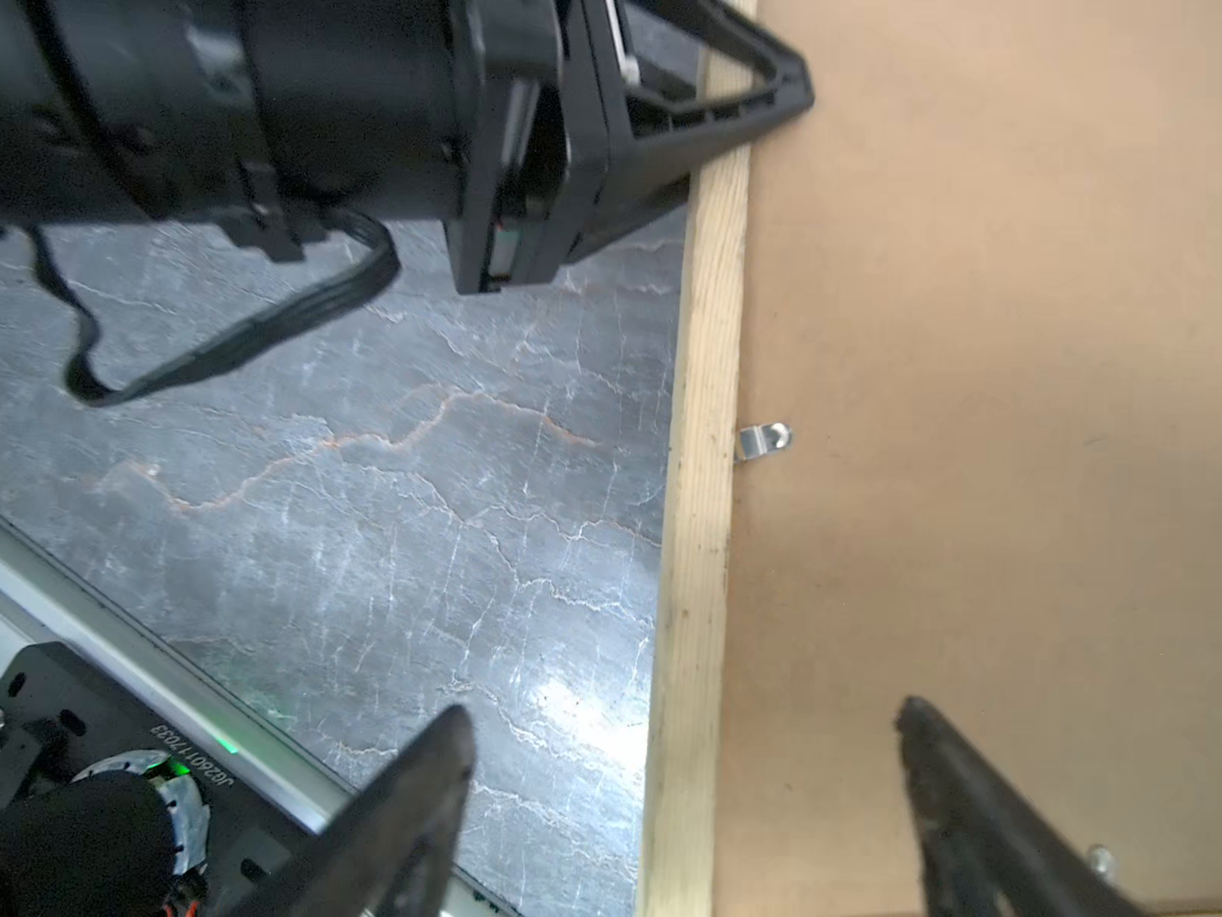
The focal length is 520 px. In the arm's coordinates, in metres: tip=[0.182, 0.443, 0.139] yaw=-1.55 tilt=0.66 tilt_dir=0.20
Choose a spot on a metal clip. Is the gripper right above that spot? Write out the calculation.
Metal clip: pixel (767, 437)
Where the gripper would land: (696, 691)
Offset right in the picture: about 0.019 m
Offset up in the picture: about 0.061 m
Picture right, in the arm's axes = (cos(yaw), sin(yaw)) = (cos(-1.55), sin(-1.55)) = (0.021, -1.000)
Picture up, in the arm's axes = (-sin(yaw), cos(yaw)) = (1.000, 0.021)
Move = offset right * picture right + offset up * picture up = 0.019 * (0.021, -1.000) + 0.061 * (1.000, 0.021) = (0.061, -0.018) m
New position = tip + move = (0.182, 0.443) + (0.061, -0.018) = (0.243, 0.425) m
Length of the move = sqrt(0.061^2 + (-0.018)^2) = 0.064 m
Lined up (within 0.02 m)? 0.064 >= 0.02, so no
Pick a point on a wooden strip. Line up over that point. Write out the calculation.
Wooden strip: pixel (676, 861)
Where the gripper would land: (696, 691)
Offset right in the picture: about -0.005 m
Offset up in the picture: about -0.034 m
Picture right, in the arm's axes = (cos(yaw), sin(yaw)) = (cos(-1.55), sin(-1.55)) = (0.021, -1.000)
Picture up, in the arm's axes = (-sin(yaw), cos(yaw)) = (1.000, 0.021)
Move = offset right * picture right + offset up * picture up = -0.005 * (0.021, -1.000) + (-0.034) * (1.000, 0.021) = (-0.034, 0.004) m
New position = tip + move = (0.182, 0.443) + (-0.034, 0.004) = (0.148, 0.447) m
Length of the move = sqrt((-0.034)^2 + 0.004^2) = 0.034 m
Lined up before the move (within 0.02 m)? 0.034 >= 0.02, so no
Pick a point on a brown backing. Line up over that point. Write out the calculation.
Brown backing: pixel (1068, 526)
Where the gripper would land: (696, 691)
Offset right in the picture: about 0.116 m
Offset up in the picture: about 0.037 m
Picture right, in the arm's axes = (cos(yaw), sin(yaw)) = (cos(-1.55), sin(-1.55)) = (0.021, -1.000)
Picture up, in the arm's axes = (-sin(yaw), cos(yaw)) = (1.000, 0.021)
Move = offset right * picture right + offset up * picture up = 0.116 * (0.021, -1.000) + 0.037 * (1.000, 0.021) = (0.039, -0.115) m
New position = tip + move = (0.182, 0.443) + (0.039, -0.115) = (0.221, 0.328) m
Length of the move = sqrt(0.039^2 + (-0.115)^2) = 0.121 m
Lined up before the move (within 0.02 m)? 0.121 >= 0.02, so no
